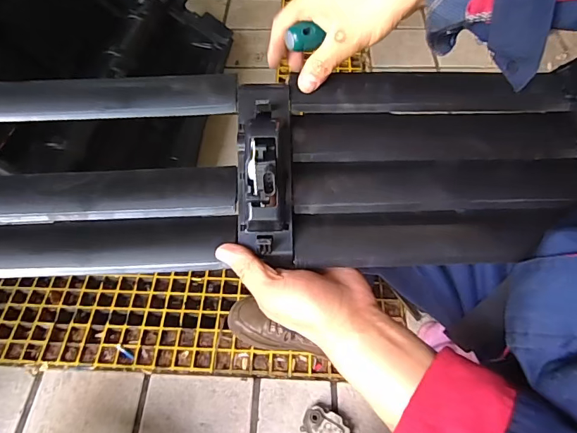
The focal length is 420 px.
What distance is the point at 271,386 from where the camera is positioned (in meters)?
0.827

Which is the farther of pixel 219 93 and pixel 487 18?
pixel 219 93

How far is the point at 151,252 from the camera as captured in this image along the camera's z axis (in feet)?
1.286

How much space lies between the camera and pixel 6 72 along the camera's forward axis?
884 mm

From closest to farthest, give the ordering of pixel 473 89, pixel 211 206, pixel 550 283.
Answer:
pixel 550 283 < pixel 211 206 < pixel 473 89

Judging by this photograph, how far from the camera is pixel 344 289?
0.361 m

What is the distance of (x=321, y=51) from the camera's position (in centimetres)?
38.1

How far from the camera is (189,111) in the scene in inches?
15.67

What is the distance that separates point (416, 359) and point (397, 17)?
28.3cm

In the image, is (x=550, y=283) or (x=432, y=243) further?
(x=432, y=243)

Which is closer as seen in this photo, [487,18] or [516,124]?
[487,18]

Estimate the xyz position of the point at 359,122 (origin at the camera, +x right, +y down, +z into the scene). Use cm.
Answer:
(7.0, -9.3, 41.0)

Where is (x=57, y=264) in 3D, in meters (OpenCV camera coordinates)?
(-0.213, 0.043, 0.387)

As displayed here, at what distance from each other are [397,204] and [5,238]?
1.229ft

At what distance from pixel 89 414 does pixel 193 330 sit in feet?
0.762

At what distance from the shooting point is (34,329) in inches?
35.08

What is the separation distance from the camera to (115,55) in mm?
1008

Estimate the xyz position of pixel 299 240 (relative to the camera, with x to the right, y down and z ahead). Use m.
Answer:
(0.009, 0.021, 0.391)

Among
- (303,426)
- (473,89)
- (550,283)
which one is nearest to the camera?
(550,283)

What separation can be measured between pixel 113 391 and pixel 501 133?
2.608 ft

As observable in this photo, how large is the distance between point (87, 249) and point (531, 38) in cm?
43.7

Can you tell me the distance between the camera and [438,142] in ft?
1.336

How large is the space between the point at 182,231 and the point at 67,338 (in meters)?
0.651
